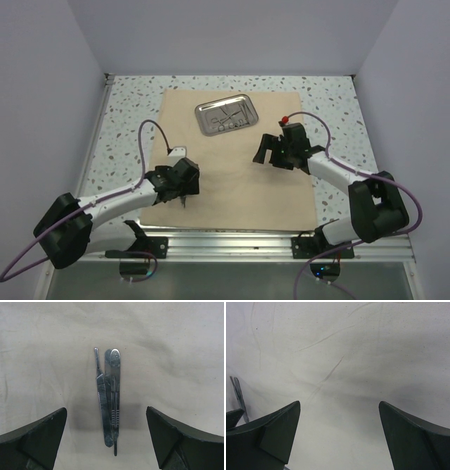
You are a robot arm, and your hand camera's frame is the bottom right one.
Looking down from my wrist, is the thin steel instrument @ (238, 395) off to my left? (yes/no)
Yes
Given the gripper's current pointing direction, how far ahead of the fingertips is the thin steel instrument @ (238, 395) in cm? Just the number.
11.6
